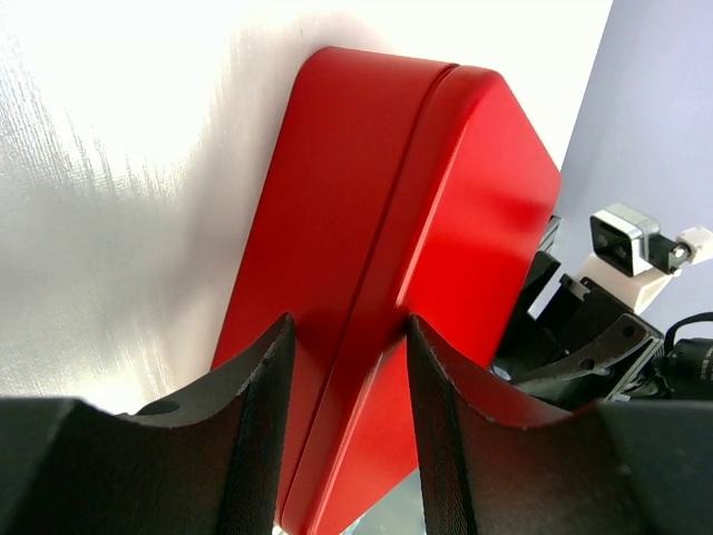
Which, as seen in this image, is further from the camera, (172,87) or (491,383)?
(172,87)

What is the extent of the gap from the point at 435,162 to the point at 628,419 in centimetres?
10.6

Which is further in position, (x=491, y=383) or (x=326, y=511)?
(x=326, y=511)

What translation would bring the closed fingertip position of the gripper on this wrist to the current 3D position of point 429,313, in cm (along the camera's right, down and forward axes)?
(3.0, -0.2, 1.5)

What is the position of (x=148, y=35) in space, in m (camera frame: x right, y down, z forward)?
(-0.053, -0.059, 0.110)

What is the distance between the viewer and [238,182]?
15.1 centimetres

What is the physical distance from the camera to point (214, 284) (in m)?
0.16

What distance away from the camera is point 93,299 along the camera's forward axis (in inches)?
4.84

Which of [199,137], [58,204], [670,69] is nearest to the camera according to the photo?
[58,204]

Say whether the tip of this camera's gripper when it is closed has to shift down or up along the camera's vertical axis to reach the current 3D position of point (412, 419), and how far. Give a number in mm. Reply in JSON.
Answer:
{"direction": "down", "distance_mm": 20}

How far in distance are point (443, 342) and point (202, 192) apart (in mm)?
89

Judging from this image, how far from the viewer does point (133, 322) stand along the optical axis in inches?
5.37

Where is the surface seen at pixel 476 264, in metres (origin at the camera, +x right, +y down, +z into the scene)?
(0.051, -0.002, 0.189)

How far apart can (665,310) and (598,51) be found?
16.20 inches

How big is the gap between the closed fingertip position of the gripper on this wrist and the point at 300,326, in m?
0.02

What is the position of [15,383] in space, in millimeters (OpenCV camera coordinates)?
(-90, 30, 114)

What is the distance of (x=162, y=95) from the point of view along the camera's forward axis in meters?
0.12

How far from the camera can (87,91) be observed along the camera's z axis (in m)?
0.10

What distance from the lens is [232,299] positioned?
168mm

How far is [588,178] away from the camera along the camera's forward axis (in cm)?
68.0

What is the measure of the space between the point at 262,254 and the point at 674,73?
0.66 m

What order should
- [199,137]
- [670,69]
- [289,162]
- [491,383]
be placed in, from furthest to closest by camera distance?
[670,69] → [289,162] → [199,137] → [491,383]

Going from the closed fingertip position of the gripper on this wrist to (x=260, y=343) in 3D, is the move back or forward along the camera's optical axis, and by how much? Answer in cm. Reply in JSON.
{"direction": "back", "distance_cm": 3.9}

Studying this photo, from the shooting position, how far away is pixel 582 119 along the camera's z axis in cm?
65.0

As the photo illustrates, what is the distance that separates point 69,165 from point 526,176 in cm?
17.7

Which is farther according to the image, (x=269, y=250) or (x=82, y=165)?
(x=269, y=250)

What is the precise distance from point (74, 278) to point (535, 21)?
0.35 metres
